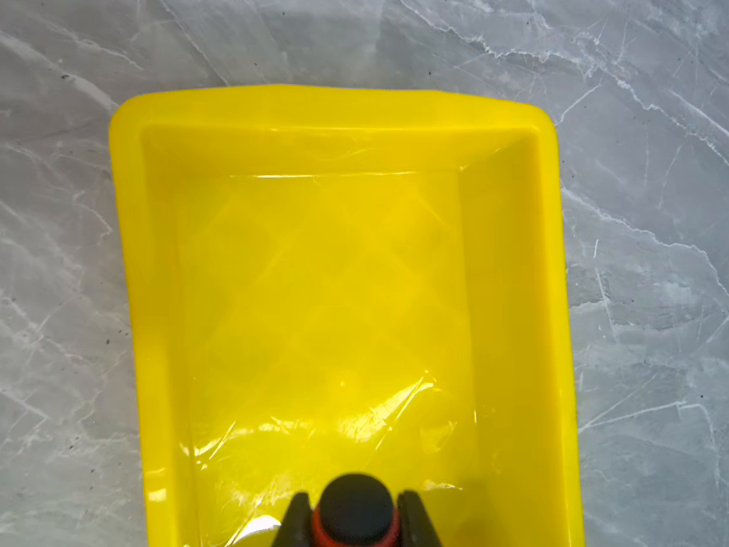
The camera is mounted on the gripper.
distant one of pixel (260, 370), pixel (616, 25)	pixel (616, 25)
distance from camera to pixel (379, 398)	10 inches
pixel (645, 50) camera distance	12 inches
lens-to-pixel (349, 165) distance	9 inches
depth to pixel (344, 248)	10 inches
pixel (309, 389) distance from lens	9 inches
